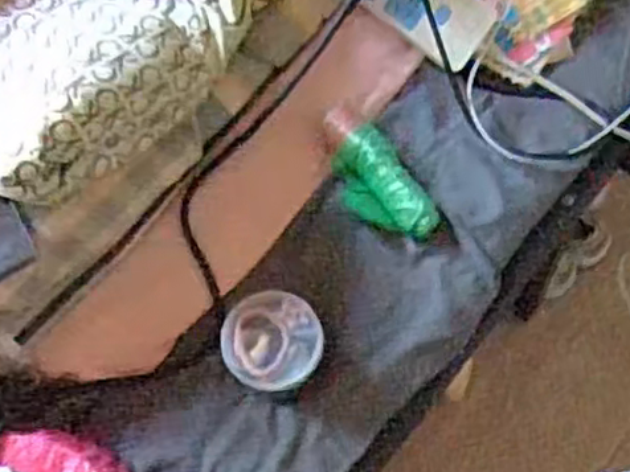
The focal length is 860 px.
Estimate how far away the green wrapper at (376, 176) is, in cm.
78.4
